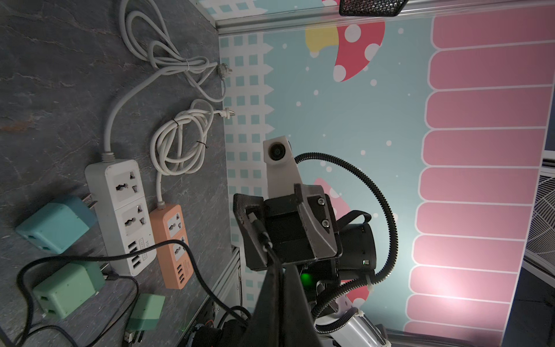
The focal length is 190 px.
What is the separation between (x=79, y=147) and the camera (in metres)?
0.241

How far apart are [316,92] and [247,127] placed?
25.7 cm

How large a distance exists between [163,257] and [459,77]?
2.791 ft

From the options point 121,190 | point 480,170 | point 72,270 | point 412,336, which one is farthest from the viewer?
point 412,336

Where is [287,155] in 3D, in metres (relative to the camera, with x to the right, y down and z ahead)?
(0.010, -0.016, 0.254)

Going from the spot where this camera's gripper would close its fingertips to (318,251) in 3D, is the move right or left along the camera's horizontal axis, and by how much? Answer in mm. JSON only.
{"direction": "right", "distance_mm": 35}

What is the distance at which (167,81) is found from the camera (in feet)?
1.262

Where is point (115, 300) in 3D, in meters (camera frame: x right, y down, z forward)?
(-0.242, 0.182, 0.284)

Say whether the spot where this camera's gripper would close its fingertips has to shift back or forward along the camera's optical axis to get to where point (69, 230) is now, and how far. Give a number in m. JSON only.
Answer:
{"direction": "forward", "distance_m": 0.114}

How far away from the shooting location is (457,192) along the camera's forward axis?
59.1 cm

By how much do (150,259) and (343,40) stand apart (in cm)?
70.1

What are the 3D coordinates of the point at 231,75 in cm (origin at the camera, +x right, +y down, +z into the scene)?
(-16.6, -30.0, 66.8)

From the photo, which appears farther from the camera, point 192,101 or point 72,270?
point 192,101

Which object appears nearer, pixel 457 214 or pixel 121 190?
pixel 121 190

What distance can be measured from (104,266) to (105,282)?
0.088 feet

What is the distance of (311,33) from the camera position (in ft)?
1.983

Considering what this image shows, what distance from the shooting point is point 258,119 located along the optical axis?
673mm

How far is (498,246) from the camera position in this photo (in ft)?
1.941

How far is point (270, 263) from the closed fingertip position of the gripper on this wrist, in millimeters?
78

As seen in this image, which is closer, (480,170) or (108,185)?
(108,185)

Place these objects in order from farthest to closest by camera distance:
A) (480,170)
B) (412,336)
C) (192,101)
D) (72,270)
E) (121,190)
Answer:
(412,336) > (480,170) > (192,101) > (121,190) > (72,270)

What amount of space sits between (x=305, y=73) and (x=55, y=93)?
56.6 cm

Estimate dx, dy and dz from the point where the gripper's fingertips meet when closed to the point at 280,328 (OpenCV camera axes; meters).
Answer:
(0.000, 0.001, -0.028)

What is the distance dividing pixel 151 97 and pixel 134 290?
12.07 inches

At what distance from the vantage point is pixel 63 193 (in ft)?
0.738

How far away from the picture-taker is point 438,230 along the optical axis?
0.616 metres

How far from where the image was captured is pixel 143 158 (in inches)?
13.04
